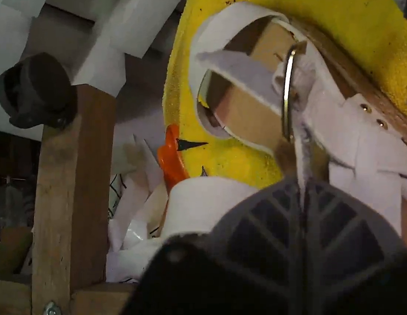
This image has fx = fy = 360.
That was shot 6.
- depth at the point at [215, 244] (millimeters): 84
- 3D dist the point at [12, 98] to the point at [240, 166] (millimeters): 161
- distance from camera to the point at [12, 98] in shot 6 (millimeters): 258
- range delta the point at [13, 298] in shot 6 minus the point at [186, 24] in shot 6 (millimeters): -64
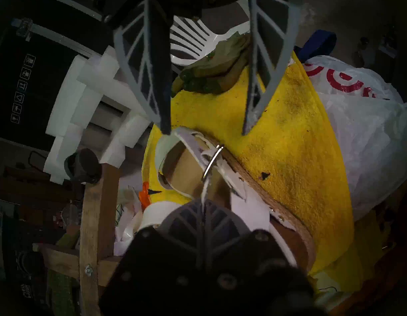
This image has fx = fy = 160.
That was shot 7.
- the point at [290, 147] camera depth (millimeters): 148
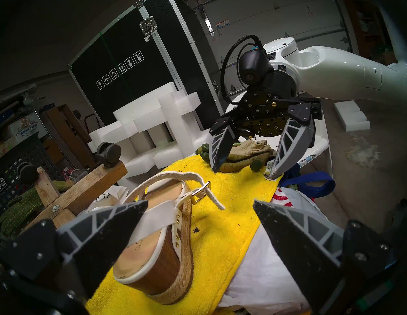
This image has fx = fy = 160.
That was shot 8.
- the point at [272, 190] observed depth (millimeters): 240
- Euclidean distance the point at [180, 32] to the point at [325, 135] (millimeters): 1157
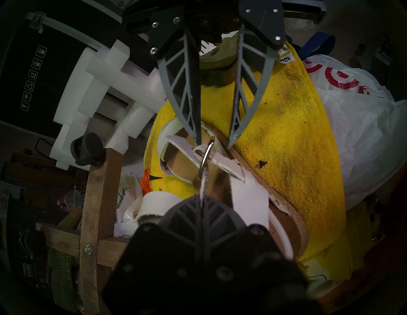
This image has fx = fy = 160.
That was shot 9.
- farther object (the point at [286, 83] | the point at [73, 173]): point at [73, 173]
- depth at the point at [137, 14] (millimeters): 94
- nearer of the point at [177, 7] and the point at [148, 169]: point at [177, 7]
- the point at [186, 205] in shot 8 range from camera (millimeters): 236
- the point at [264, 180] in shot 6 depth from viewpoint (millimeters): 234
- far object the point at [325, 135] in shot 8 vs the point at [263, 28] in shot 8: point at [263, 28] in shot 8
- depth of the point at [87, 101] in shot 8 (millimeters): 1303
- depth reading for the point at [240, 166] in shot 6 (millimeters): 257
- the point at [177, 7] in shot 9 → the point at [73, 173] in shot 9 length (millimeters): 3001
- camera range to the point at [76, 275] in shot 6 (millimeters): 269
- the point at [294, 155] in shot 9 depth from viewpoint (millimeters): 137
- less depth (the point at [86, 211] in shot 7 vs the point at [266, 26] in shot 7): point at [266, 26] in shot 7
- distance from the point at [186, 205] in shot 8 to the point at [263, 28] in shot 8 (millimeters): 3255
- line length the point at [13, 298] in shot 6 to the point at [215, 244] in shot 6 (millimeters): 261
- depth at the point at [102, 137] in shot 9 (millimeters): 1080
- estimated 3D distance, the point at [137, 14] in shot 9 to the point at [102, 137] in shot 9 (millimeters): 1204
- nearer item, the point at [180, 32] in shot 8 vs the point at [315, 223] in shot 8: point at [315, 223] in shot 8
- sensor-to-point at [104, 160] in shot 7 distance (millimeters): 976
